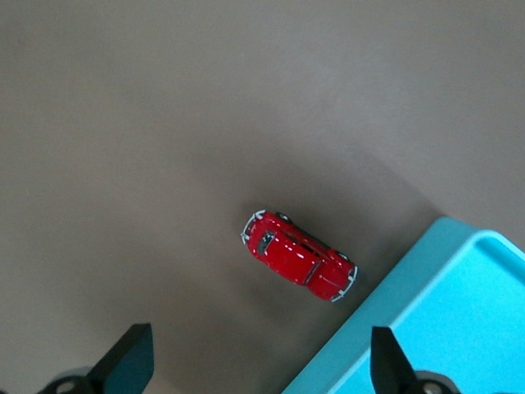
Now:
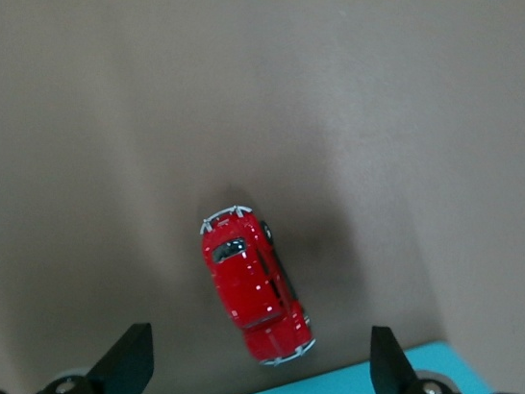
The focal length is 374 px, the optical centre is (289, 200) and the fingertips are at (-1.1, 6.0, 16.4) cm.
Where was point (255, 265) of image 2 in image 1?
[288, 243]
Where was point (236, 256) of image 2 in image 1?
[271, 243]
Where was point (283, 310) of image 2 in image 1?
[321, 258]
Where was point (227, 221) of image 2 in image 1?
[255, 226]
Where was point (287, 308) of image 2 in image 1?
[324, 255]
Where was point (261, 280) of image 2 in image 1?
[298, 249]
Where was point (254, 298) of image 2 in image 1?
[301, 262]
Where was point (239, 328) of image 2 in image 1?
[302, 285]
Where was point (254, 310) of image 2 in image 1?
[305, 270]
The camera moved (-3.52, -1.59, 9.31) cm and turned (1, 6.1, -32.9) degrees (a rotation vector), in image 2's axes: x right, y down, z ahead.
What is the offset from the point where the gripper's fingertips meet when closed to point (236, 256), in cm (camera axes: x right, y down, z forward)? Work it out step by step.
Same point in image 1: (271, 243)
Lens distortion: small
Corrected for the turn = (271, 243) rotated by (-1, -6.1, 32.9) degrees = (210, 222)
Parallax in y = 222 − 256 = -34 px
Pixels from centre = 222 − 200 = 22 px
Depth = (focal length × move down − pixels from centre × move ahead) ÷ parallax = (374 × (-1.59) − 22 × 9.31) ÷ (-34) = (-594.66 − 204.82) ÷ (-34) = -799.48 ÷ (-34) = 23.5 cm
Right of the camera = (x − centre x) × depth ÷ focal length = (236 − 289) × 23.5 ÷ 374 = -3.3 cm
Down from the camera = (y − centre y) × depth ÷ focal length = (256 − 200) × 23.5 ÷ 374 = 3.5 cm
From the fingertips = (right, down, depth) − fingertips = (-3.3, 3.5, 23.5) − (-1.1, 6.0, 16.4) = (-2.2, -2.5, 7.1) cm
Would closing now pinch that exact spot? no
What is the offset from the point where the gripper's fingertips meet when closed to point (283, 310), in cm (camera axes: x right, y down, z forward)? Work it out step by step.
Same point in image 1: (321, 258)
Lens distortion: small
Corrected for the turn = (321, 258) rotated by (-1, -6.1, 32.9) degrees = (245, 261)
Parallax in y = 261 − 310 = -49 px
Pixels from centre = 261 − 200 = 61 px
Depth = (focal length × move down − pixels from centre × move ahead) ÷ parallax = (374 × (-1.59) − 61 × 9.31) ÷ (-49) = (-594.66 − 567.91) ÷ (-49) = -1162.57 ÷ (-49) = 23.7 cm
Right of the camera = (x − centre x) × depth ÷ focal length = (283 − 289) × 23.7 ÷ 374 = -0.4 cm
Down from the camera = (y − centre y) × depth ÷ focal length = (310 − 200) × 23.7 ÷ 374 = 7.0 cm
From the fingertips = (right, down, depth) − fingertips = (-0.4, 7.0, 23.7) − (-1.1, 6.0, 16.4) = (0.7, 1.0, 7.3) cm
Would closing now pinch that exact spot? no
